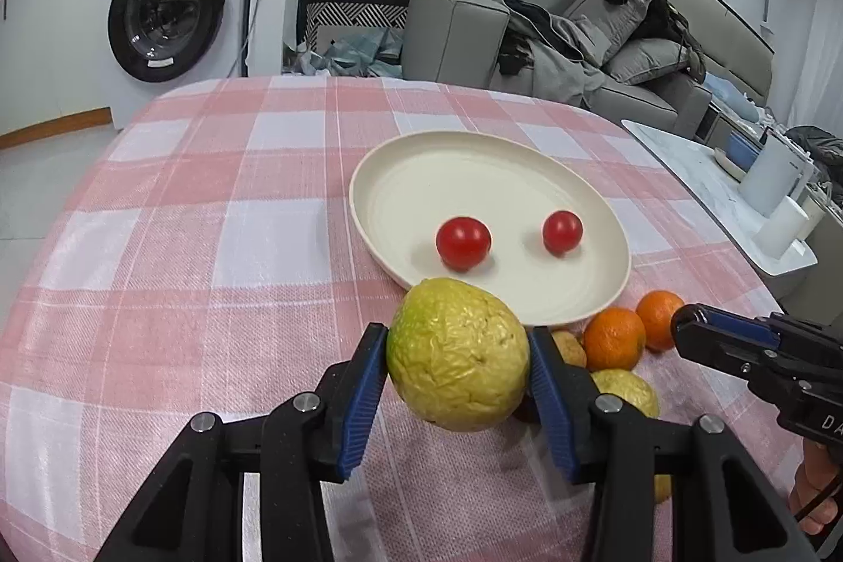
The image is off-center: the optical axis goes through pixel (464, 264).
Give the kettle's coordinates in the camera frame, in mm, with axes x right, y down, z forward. [837, -155, 722]
